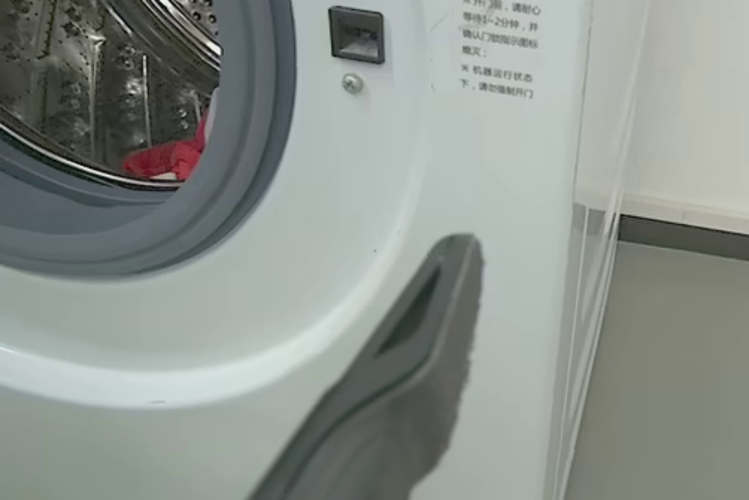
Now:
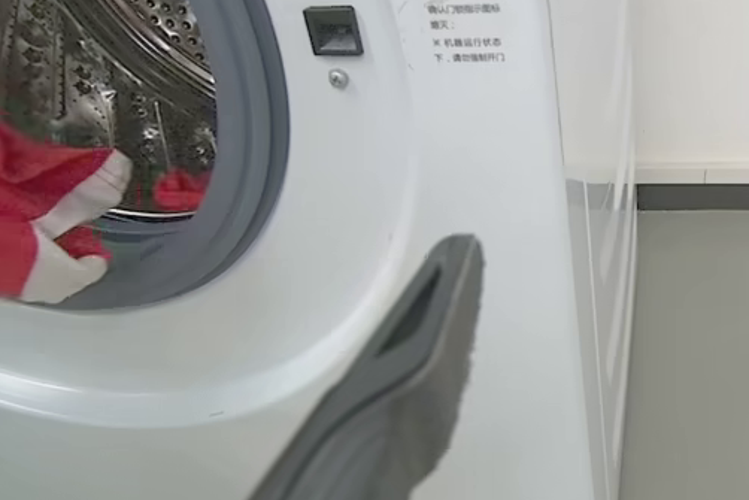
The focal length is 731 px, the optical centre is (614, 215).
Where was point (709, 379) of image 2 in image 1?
[665, 425]
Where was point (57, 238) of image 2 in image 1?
moved
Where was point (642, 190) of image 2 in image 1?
[624, 221]
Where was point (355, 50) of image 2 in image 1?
[376, 57]
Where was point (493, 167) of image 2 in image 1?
[499, 201]
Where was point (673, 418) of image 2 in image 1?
[623, 460]
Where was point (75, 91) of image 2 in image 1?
[62, 32]
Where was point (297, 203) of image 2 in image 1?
[285, 201]
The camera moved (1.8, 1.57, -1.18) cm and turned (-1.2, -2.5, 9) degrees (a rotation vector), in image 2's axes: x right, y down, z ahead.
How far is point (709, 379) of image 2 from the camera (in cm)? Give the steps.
Match in image 1: (665, 425)
Lens distortion: small
Corrected for the turn = (665, 425) rotated by (1.2, 2.5, -9) degrees = (728, 397)
Disparity in x = 728 − 709 = 19 px
Pixels from centre = 728 − 614 = 114 px
Depth = (focal length × move right − pixels from centre × move ahead) / disparity = (731 × 1.8 − 114 × (-1.18)) / 19 = (1315.8 − (-134.52)) / 19 = 1450.32 / 19 = 76.3 cm
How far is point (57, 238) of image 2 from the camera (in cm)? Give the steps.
Match in image 1: it moved, so can't triangulate
Estimated depth ≈ 34.2 cm
